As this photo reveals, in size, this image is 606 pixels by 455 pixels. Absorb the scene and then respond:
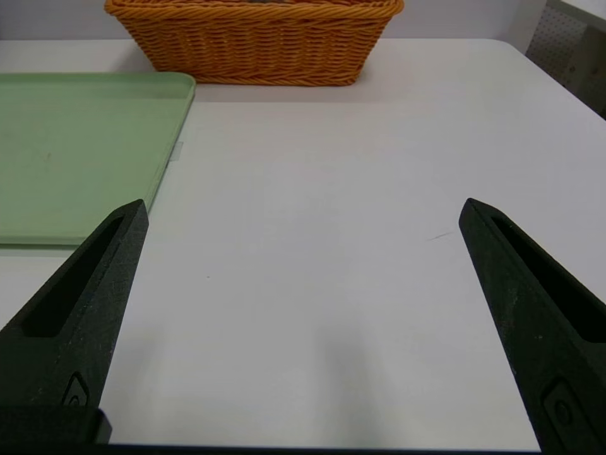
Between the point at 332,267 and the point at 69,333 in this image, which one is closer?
the point at 69,333

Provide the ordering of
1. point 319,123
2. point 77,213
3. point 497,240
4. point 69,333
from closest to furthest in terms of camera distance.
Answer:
point 69,333 → point 497,240 → point 77,213 → point 319,123

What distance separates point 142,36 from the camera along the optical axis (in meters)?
0.402

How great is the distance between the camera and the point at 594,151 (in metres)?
0.371

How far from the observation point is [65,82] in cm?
43.6

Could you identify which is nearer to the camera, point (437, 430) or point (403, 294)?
point (437, 430)

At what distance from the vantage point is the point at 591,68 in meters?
0.810

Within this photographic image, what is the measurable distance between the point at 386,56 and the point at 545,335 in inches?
20.15

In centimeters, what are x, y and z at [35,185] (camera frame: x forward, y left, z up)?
(29.8, 20.6, 3.3)

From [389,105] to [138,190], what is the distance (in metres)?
0.264

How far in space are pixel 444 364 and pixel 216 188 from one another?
19.5cm

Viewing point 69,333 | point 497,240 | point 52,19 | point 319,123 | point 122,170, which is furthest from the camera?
point 52,19

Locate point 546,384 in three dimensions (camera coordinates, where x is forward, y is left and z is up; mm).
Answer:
(82, -47, -30)

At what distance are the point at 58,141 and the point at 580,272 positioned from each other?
0.409 m

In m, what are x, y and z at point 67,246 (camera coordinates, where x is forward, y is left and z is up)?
(0.254, 0.154, -0.013)

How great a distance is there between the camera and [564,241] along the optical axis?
282mm

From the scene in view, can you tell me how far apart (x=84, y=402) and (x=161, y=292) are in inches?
6.44

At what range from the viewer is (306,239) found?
0.273 metres

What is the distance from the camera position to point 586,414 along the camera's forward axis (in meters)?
0.072

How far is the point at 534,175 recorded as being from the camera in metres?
0.339

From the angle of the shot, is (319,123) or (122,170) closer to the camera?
(122,170)

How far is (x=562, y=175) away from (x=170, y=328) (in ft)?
1.047

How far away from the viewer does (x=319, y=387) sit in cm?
19.6
